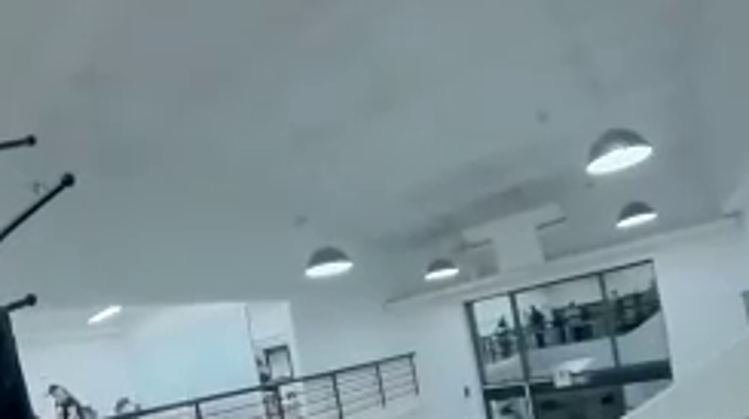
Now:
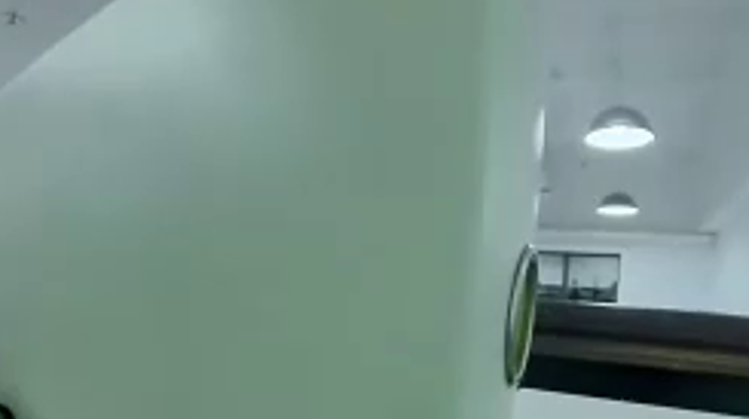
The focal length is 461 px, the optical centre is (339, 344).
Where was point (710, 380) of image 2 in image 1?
out of view
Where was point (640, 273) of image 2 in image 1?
[676, 269]
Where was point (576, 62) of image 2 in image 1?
[557, 97]
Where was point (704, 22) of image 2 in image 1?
[665, 24]
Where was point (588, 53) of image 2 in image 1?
[566, 86]
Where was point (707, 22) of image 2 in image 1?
[668, 23]
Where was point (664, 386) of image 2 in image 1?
out of view
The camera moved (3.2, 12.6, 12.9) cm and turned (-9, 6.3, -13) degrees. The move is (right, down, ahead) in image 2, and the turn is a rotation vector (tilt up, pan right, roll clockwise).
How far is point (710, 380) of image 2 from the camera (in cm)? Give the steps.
In image 1: out of view, so can't triangulate
Estimated depth ≈ 30.0 cm
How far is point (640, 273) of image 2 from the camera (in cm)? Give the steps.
In image 1: (676, 269)
Lens distortion: too large to triangulate
Estimated depth ≈ 574.9 cm
